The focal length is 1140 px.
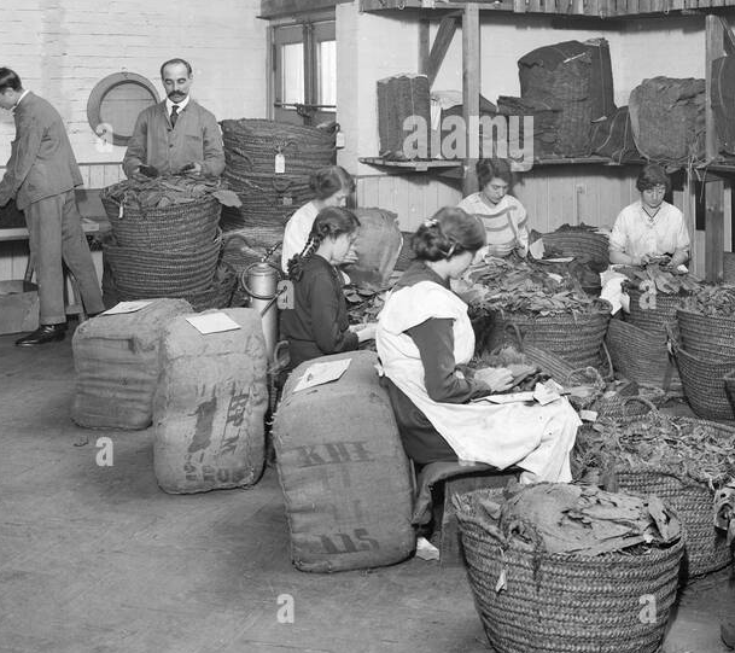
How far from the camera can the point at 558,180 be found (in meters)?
10.1

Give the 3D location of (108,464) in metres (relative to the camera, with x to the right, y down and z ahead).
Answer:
(-1.38, 0.72, 6.42)

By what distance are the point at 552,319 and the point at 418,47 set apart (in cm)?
371

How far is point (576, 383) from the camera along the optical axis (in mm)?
5672

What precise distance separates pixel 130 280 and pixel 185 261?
414mm

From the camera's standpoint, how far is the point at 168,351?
5760mm

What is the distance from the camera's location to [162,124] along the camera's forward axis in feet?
29.4

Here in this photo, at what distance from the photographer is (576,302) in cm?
670

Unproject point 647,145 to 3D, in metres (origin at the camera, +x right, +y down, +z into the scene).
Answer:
(2.23, -1.44, 8.88)

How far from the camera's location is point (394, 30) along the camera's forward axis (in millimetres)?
9267

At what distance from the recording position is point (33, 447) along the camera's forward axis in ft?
22.2

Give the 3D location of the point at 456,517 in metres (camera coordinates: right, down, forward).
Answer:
(0.34, 0.70, 4.35)

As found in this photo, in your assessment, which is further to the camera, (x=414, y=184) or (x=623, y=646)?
(x=414, y=184)

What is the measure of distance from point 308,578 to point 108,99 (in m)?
6.83

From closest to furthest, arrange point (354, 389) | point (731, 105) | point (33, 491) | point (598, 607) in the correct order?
point (598, 607) < point (354, 389) < point (33, 491) < point (731, 105)

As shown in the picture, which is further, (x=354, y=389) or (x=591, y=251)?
(x=591, y=251)

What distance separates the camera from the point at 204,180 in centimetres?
860

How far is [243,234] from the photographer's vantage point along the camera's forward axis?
28.3 ft

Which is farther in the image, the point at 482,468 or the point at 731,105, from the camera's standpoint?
the point at 731,105

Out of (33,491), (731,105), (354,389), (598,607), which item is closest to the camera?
(598,607)

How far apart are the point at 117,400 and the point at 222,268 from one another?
1.66m

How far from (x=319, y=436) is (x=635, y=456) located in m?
1.28

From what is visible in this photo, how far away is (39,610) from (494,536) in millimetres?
1899
